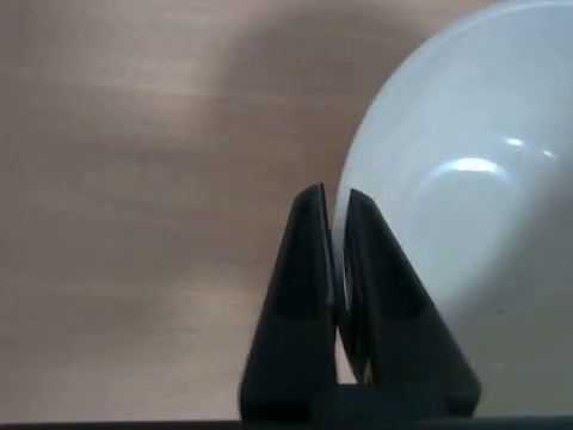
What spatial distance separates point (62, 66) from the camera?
142 millimetres

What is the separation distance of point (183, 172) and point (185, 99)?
0.028m

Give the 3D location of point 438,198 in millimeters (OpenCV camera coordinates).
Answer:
(62, -7, 156)

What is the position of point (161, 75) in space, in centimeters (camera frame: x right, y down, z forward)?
(-4.6, -5.1, 14.6)

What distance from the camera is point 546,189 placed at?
0.494 feet

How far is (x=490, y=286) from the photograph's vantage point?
16.0cm

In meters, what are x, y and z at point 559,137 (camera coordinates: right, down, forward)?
(0.101, -0.029, 0.140)

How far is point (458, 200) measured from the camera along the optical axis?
15.7 cm

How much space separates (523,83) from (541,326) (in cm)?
9.4

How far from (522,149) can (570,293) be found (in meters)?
0.060

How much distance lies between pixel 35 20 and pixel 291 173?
10.8 cm

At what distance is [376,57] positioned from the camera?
15.8 centimetres

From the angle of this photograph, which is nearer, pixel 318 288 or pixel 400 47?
pixel 318 288

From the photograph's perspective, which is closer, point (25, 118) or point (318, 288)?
point (318, 288)

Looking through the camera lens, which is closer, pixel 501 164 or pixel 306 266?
pixel 306 266

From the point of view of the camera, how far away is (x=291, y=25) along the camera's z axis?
157 mm

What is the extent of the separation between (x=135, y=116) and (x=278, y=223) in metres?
0.064

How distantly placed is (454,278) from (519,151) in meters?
0.057

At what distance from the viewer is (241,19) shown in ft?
0.509

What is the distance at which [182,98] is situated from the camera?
0.474ft

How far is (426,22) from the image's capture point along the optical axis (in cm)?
16.5
